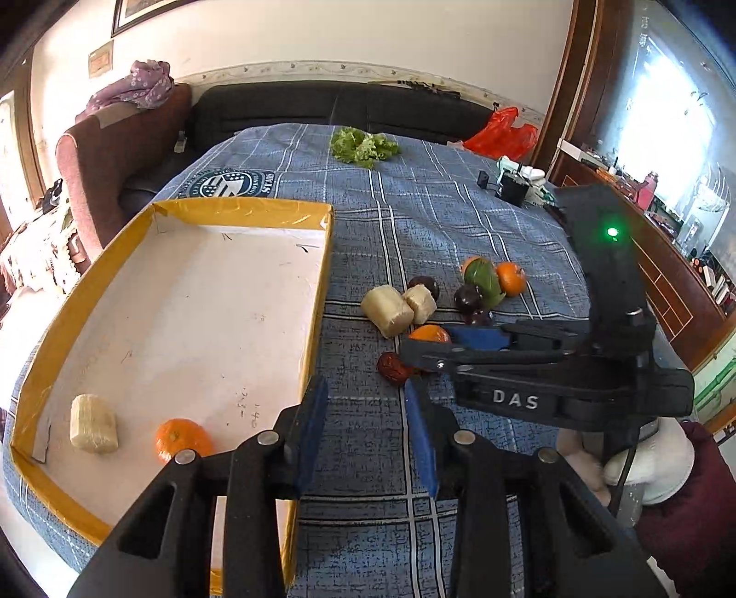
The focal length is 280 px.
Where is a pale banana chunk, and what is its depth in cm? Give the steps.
Location: (382, 304)
Edges: (370, 290), (404, 330)
Size in the image = sqrt((404 - 370)^2 + (330 - 290)^2) = 52 px
True size ≈ 4.0 cm
Depth = focal length * true size / size in the image = 280 * 4.0 / 52 = 21.5 cm
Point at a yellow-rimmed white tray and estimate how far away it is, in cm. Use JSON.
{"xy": [195, 316], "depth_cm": 20.3}
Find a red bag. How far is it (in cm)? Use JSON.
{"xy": [497, 140], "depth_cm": 99.5}
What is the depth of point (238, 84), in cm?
109.6
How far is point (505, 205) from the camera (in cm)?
40.9
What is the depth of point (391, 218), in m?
0.333
